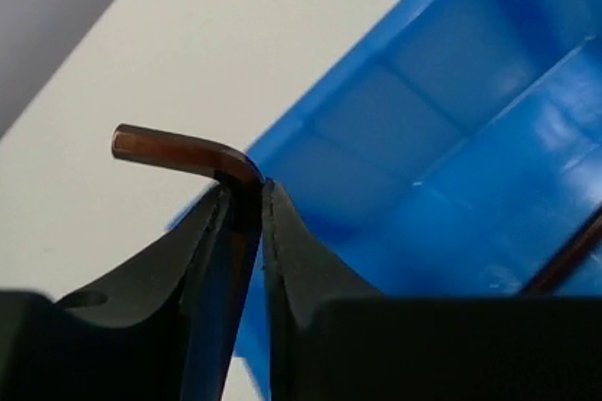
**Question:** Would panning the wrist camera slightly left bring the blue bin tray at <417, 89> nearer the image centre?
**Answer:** no

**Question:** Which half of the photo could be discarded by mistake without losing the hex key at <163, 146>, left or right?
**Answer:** right

